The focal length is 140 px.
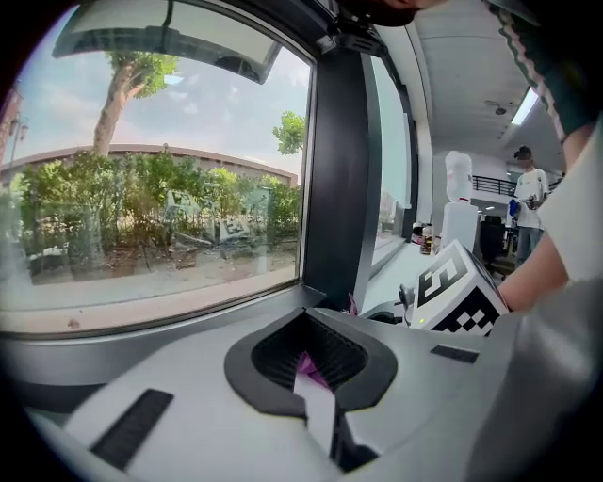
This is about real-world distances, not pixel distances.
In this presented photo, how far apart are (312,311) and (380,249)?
72.4 centimetres

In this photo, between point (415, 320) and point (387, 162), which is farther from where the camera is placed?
point (387, 162)

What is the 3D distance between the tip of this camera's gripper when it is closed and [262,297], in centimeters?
15.8

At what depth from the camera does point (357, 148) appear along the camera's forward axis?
18.7 cm

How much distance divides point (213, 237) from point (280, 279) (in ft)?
0.498

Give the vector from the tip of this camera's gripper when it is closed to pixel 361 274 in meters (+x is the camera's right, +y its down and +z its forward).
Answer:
(0.088, 0.005, 0.109)

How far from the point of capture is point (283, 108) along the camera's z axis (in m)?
0.214

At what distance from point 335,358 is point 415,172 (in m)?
2.034

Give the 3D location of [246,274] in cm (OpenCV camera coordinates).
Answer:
(-9.4, 6.1, 22.8)

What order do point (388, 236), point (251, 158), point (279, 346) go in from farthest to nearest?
point (388, 236), point (251, 158), point (279, 346)

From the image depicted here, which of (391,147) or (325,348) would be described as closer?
(325,348)

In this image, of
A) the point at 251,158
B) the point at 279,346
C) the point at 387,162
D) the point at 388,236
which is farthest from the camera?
the point at 388,236

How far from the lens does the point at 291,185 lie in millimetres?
263

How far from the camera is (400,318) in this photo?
13.6cm

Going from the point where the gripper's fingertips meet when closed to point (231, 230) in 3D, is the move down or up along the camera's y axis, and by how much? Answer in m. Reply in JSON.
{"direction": "up", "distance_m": 0.066}

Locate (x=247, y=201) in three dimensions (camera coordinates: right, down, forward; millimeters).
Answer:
(-86, -57, 211)

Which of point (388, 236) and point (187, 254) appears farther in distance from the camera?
point (388, 236)

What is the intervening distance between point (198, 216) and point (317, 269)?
0.694 feet

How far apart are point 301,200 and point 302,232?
0.063 m

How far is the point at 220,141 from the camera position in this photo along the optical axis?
0.162m

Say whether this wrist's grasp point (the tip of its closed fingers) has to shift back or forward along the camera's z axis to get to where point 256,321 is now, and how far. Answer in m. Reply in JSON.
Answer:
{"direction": "forward", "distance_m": 0.069}

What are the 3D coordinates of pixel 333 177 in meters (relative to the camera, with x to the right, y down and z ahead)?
(0.051, -0.101, 0.222)

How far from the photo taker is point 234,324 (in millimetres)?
165

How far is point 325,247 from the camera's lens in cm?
24.5

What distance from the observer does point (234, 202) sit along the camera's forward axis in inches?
7.75

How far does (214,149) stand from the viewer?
0.524 ft

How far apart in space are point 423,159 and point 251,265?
301.4 cm
